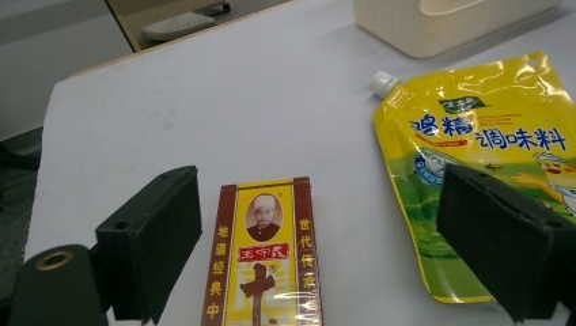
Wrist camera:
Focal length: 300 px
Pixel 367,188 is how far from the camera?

I'd say 20.5 cm.

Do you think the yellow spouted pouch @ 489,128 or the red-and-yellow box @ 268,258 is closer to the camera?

Going with the red-and-yellow box.

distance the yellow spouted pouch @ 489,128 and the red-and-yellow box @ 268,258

Estimated: 18.3 cm.

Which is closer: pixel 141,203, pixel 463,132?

That would be pixel 141,203.

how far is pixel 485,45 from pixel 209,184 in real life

About 30.9 cm apart.

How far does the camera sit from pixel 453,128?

It's about 22.2 cm away.

